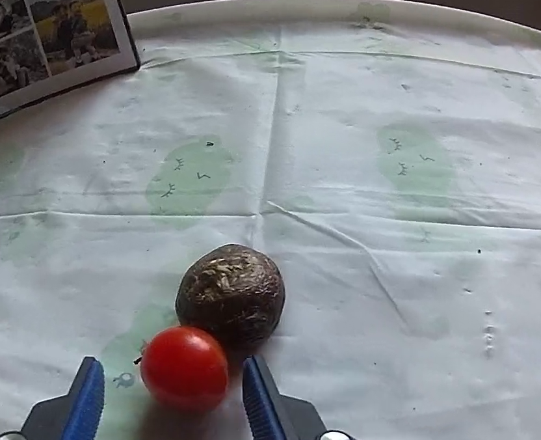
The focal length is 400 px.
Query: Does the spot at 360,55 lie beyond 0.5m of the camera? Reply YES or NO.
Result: NO
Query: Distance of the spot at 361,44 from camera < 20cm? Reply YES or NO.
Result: NO
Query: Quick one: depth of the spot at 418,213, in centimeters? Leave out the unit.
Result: 17.9
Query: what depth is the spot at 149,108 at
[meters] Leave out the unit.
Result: 0.268
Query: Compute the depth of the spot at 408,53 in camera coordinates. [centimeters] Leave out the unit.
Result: 30.6
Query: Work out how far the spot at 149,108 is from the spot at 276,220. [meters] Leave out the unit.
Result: 0.146
